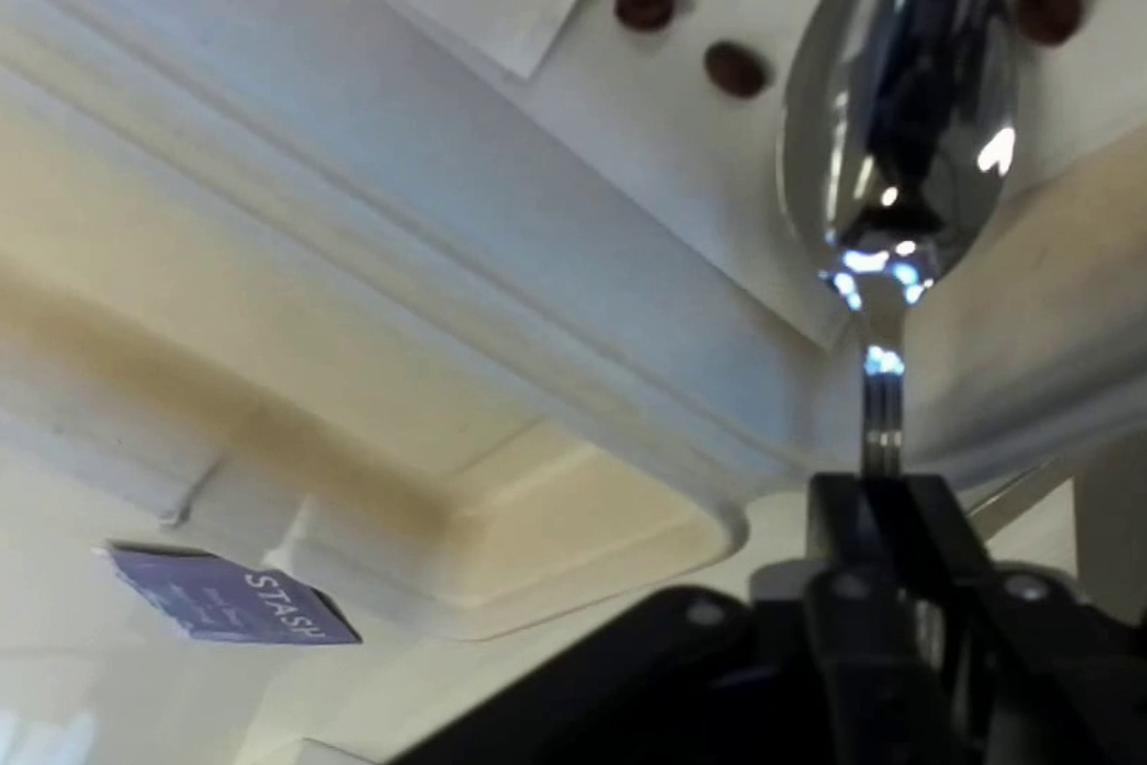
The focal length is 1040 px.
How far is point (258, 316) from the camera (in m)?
0.254
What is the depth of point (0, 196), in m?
0.236
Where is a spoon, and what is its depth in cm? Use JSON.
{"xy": [898, 139], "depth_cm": 15.4}
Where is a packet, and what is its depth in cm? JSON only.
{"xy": [232, 597], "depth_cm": 38.8}
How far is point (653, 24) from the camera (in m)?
0.163
